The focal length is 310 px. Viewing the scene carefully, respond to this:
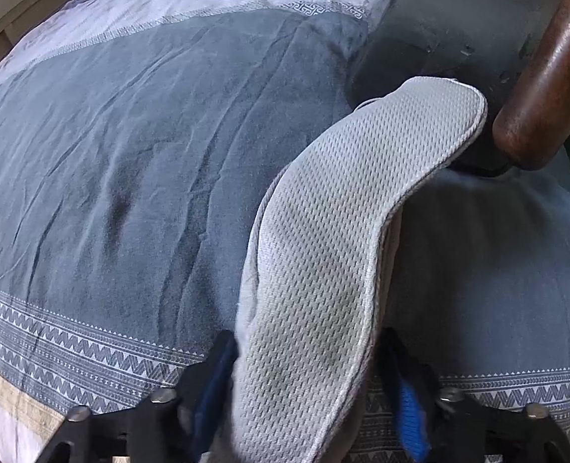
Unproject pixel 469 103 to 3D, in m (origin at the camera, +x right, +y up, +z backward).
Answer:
(0.058, 0.044, -0.082)

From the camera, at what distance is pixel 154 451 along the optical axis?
0.052 metres

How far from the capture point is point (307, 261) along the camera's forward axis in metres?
0.077

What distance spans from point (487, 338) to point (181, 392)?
109mm

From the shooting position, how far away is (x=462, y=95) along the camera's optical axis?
0.276ft

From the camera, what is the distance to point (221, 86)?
169 mm

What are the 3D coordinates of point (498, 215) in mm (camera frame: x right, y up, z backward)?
(100, 10, -121)

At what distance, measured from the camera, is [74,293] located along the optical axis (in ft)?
0.383

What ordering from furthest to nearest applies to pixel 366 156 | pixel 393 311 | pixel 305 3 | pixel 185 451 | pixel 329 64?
pixel 305 3
pixel 329 64
pixel 393 311
pixel 366 156
pixel 185 451

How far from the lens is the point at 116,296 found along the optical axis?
0.115 meters

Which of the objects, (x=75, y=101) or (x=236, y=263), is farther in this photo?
(x=75, y=101)

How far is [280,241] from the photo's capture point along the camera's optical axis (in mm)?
81

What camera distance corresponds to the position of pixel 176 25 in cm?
23.1

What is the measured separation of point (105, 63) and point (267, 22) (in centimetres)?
14.7

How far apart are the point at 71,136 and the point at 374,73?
0.632 feet

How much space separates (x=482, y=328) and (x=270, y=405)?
8.5cm

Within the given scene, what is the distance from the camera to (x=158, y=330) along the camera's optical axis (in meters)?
0.107

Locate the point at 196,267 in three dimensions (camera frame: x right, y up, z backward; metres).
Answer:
(-0.034, -0.014, -0.117)

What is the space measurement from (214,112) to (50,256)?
0.116m

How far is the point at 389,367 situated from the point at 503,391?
2.04 inches

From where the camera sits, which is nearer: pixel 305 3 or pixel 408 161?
pixel 408 161

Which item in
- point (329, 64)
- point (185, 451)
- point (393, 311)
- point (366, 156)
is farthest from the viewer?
point (329, 64)
